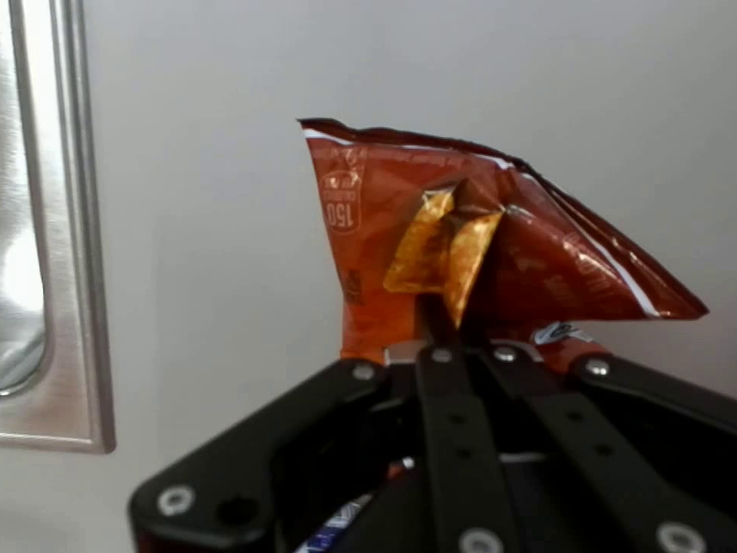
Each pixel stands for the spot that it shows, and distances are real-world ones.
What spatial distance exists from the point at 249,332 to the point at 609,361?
0.225 metres

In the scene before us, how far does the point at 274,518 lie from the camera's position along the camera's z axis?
88 mm

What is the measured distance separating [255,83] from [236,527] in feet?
0.754

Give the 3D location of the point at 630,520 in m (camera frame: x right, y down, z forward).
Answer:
(0.034, 0.031, 0.074)

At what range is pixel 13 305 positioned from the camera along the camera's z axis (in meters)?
0.302

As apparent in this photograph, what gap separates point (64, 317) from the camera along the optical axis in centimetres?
29.9

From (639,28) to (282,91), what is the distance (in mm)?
172

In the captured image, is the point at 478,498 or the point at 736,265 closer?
the point at 478,498

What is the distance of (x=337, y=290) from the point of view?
0.308 meters

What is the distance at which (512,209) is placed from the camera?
0.146 metres

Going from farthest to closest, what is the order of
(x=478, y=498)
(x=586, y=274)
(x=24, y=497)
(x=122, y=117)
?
(x=24, y=497) → (x=122, y=117) → (x=586, y=274) → (x=478, y=498)

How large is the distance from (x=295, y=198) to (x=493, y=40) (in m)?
0.122

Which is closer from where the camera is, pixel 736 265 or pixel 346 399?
pixel 346 399

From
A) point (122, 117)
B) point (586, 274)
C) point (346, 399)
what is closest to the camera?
point (346, 399)

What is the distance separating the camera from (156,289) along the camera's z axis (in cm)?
30.3

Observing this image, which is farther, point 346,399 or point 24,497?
point 24,497

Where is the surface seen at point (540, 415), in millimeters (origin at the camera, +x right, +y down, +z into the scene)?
(30, 24, 100)

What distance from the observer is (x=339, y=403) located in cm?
11.0

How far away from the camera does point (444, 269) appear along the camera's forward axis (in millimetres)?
155

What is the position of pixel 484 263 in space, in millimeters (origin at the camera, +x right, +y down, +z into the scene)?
(31, -3, 153)

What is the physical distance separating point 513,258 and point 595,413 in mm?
57

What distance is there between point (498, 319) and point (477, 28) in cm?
17.2

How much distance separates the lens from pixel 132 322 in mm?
308
